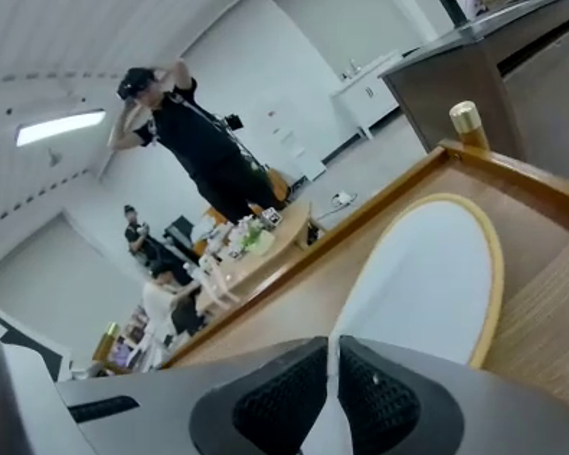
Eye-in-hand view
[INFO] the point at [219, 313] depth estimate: 126.9 centimeters
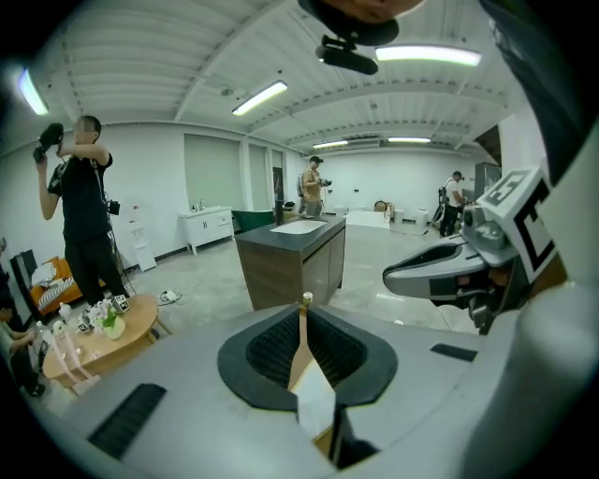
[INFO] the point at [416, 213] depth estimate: 406.0 centimeters
